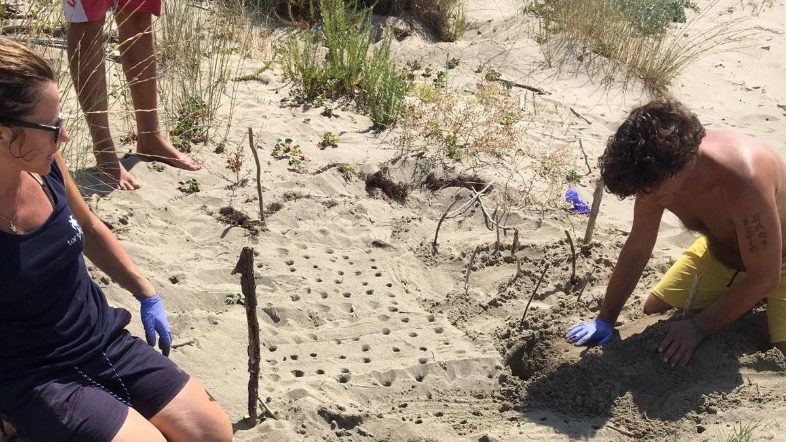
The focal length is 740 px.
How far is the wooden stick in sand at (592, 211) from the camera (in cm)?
410.5
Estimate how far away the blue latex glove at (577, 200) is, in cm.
468.0
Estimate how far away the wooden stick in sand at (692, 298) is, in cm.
327.8
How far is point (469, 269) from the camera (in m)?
3.974
